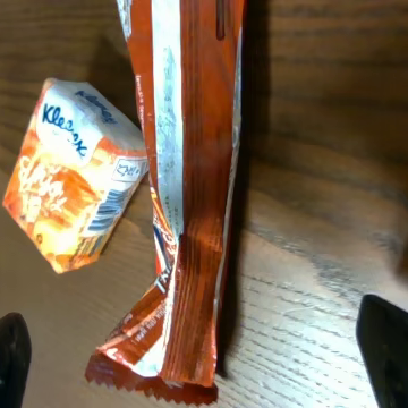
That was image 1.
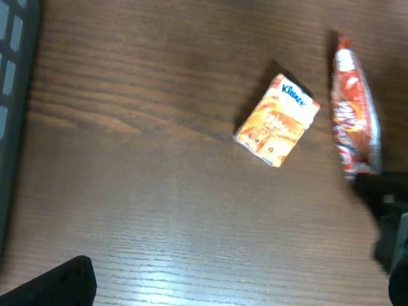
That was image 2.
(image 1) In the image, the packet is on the left.
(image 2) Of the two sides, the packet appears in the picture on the right.
